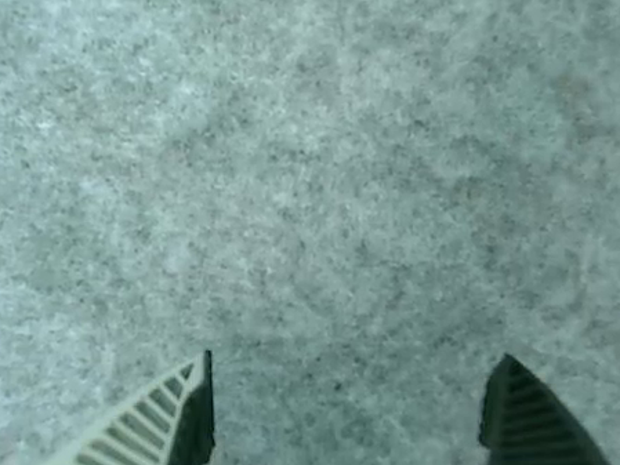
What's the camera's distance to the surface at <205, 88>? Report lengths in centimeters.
14 cm
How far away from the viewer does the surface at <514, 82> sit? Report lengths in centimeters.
15 cm
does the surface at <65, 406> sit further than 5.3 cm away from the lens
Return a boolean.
true
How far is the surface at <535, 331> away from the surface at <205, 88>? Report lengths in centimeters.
9 cm
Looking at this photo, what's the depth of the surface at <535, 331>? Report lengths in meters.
0.15 m
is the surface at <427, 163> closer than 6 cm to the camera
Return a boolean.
false
